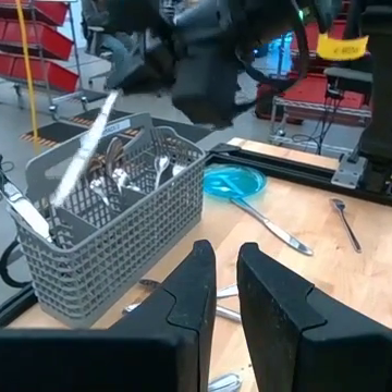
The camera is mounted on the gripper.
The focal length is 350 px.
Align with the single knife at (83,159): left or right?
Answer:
Left.
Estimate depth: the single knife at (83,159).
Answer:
Approx. 45.3 cm.
